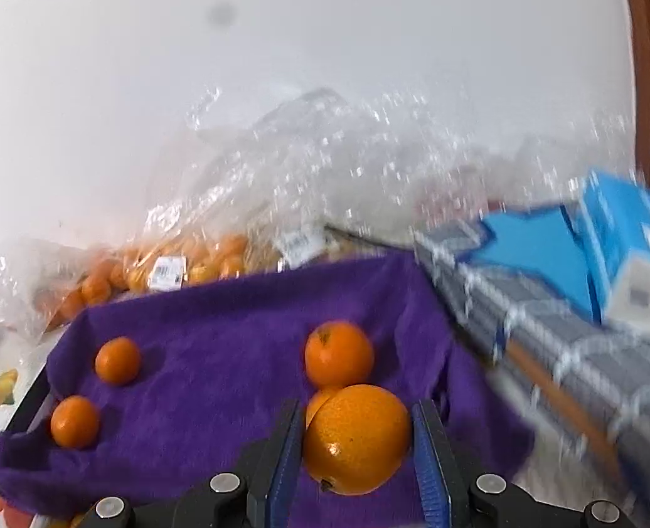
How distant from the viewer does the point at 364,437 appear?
0.323ft

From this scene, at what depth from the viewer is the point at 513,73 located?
397 millimetres

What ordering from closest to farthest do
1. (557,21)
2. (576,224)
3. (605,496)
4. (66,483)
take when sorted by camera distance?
(605,496) → (66,483) → (576,224) → (557,21)

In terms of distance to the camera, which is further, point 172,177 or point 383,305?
point 172,177

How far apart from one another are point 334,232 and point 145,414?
0.779 feet

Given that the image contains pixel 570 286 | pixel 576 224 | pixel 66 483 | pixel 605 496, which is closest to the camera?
pixel 605 496

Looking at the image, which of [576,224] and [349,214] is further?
[349,214]

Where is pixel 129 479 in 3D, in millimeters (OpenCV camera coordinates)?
(-127, 129, 192)

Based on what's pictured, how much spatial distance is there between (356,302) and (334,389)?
9.0cm

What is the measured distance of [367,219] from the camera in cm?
38.0

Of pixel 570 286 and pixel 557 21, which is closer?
pixel 570 286

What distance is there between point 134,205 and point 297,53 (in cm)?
28.8

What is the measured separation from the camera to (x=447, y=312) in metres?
0.276

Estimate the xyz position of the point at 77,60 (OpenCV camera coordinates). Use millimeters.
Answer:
(-341, -289, 395)

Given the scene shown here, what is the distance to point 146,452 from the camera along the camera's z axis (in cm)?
21.2

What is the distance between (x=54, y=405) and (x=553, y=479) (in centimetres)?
35.8

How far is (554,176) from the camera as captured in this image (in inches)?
15.10

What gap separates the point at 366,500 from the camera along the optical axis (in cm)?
13.9

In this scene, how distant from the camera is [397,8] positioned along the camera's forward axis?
37.7 cm

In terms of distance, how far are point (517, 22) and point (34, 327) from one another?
0.672 meters

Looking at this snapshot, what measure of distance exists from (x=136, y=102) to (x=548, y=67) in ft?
1.711

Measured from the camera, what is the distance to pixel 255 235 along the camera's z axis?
41.1cm

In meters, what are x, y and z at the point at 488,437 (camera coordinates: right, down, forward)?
(0.073, 0.077, 0.149)
